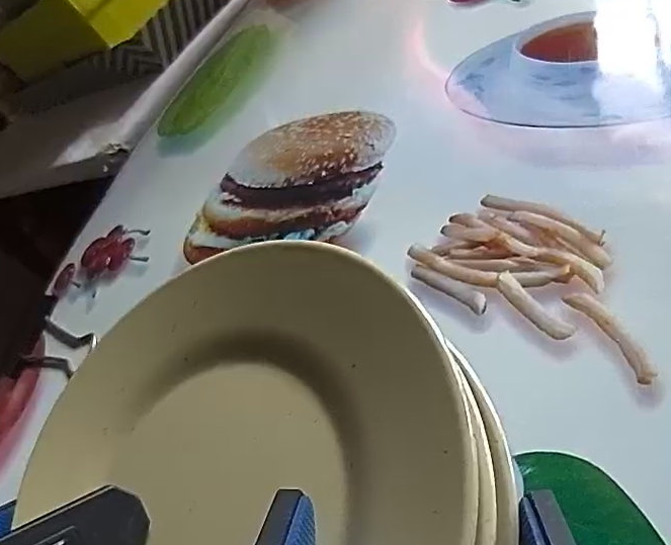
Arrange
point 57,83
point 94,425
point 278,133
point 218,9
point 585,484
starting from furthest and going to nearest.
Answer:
1. point 57,83
2. point 218,9
3. point 278,133
4. point 94,425
5. point 585,484

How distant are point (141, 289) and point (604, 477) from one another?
8.06 inches

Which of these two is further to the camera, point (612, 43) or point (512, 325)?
point (612, 43)

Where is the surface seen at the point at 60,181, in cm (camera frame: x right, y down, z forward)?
(-21.7, -7.6, 45.6)

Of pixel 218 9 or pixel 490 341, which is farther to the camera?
pixel 218 9

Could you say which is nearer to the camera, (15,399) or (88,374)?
(88,374)

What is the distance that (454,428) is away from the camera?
0.342 feet

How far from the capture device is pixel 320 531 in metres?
0.118

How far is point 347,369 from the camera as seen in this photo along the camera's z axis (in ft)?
0.430

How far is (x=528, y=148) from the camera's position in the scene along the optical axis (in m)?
0.184

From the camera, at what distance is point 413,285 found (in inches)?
6.94

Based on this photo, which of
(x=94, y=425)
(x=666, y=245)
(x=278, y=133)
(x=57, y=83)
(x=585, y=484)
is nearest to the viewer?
(x=585, y=484)

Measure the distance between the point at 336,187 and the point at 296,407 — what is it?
104mm

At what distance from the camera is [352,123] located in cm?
24.3

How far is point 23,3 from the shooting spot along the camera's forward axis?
18.84 inches

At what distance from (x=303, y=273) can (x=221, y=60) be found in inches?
10.18

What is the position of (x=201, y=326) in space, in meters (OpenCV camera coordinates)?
(-0.037, 0.014, 0.169)

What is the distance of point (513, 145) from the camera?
0.616 feet

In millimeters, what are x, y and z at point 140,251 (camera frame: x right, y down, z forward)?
(-92, -11, 283)

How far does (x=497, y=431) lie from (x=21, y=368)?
0.267m

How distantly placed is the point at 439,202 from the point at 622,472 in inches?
4.04

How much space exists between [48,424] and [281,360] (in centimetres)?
9.1

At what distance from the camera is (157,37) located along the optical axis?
0.418m
